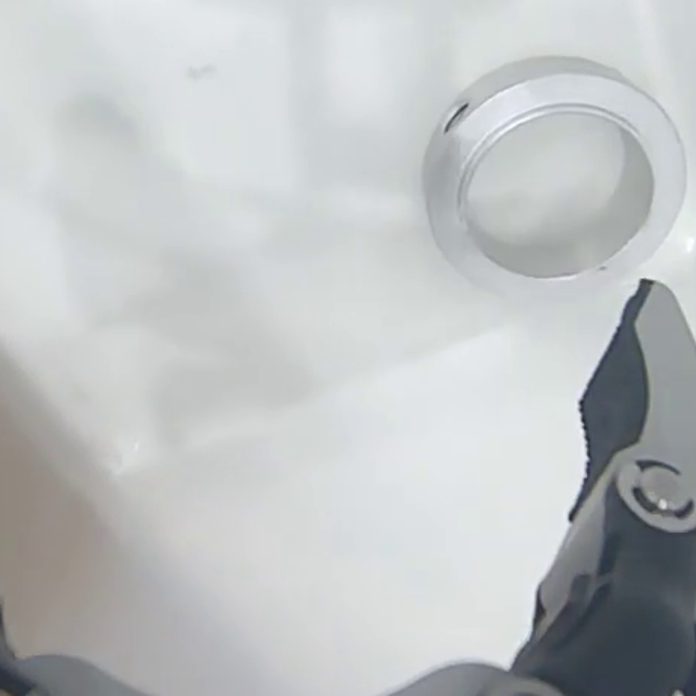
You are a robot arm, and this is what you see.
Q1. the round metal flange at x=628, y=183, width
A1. 4.9 cm.

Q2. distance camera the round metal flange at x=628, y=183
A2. 14.9 cm.

